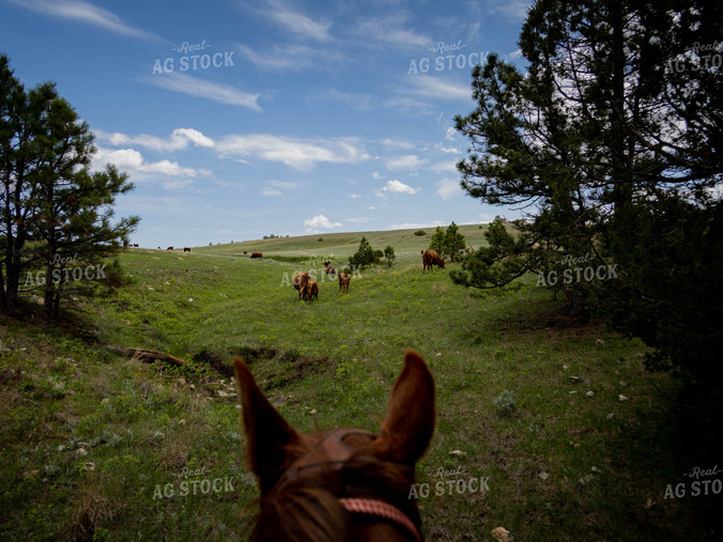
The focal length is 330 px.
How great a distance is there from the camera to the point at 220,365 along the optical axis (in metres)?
11.1

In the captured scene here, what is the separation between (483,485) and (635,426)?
300cm

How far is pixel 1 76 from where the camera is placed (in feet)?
33.0

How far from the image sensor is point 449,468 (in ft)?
18.3

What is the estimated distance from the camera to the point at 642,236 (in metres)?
4.35

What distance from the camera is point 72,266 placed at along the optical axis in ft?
36.7

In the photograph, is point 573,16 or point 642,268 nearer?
point 642,268

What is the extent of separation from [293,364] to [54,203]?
30.5 ft

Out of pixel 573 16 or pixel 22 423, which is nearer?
pixel 22 423

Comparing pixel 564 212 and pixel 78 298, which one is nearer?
pixel 564 212

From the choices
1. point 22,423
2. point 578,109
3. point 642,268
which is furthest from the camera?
point 578,109

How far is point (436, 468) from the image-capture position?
5.60 m

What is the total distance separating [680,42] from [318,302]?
17.8 m

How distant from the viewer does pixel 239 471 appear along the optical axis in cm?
537

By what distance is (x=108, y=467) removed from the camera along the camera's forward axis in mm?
5001

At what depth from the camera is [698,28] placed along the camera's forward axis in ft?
13.3

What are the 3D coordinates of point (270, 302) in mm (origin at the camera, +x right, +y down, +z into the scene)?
(-5476, 1870, 19812)

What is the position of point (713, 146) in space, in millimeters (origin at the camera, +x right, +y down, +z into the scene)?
(3957, -1391, 3815)

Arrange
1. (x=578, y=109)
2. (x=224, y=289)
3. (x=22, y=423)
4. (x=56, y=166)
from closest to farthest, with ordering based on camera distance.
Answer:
(x=22, y=423) → (x=578, y=109) → (x=56, y=166) → (x=224, y=289)

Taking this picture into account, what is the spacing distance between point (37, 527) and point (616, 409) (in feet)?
29.8

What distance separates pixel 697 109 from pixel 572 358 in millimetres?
7000

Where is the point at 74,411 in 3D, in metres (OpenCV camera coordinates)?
(-5.66, 2.77, 6.49)

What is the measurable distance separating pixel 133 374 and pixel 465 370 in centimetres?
909
